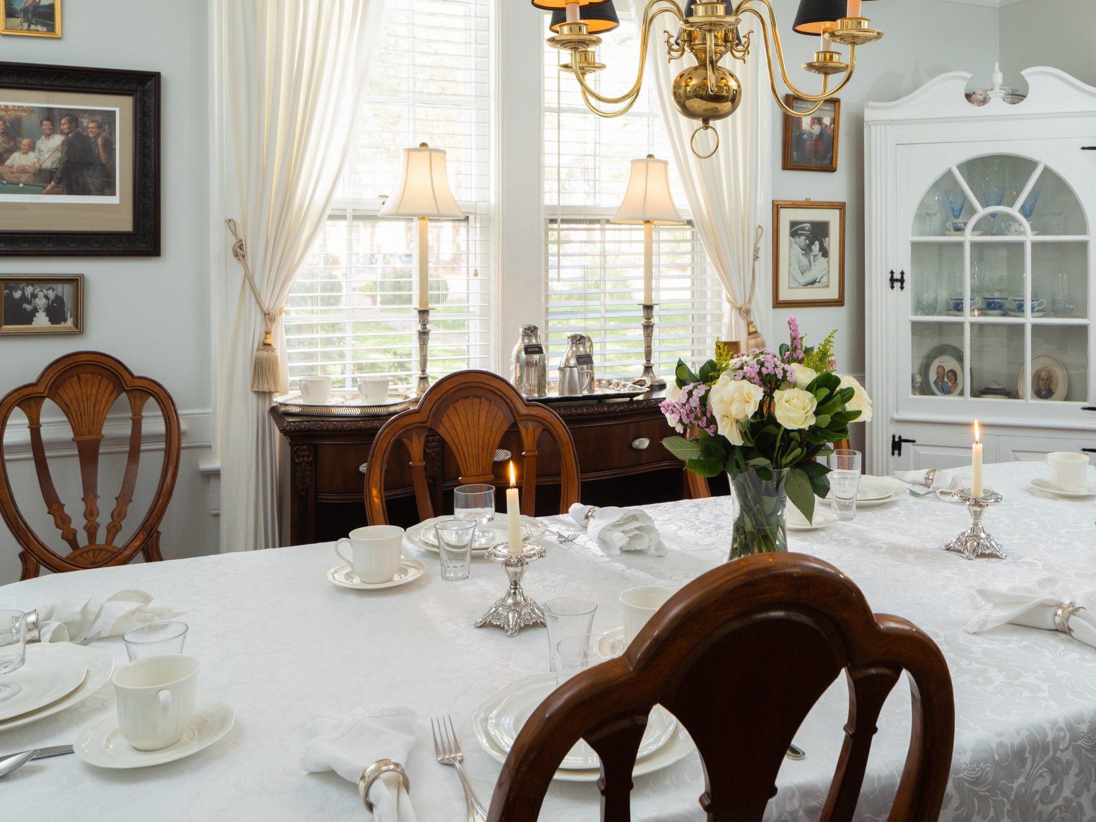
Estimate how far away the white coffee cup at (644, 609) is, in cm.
127.9
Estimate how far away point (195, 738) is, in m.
1.062
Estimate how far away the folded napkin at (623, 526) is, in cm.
180.7
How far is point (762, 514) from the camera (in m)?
1.473
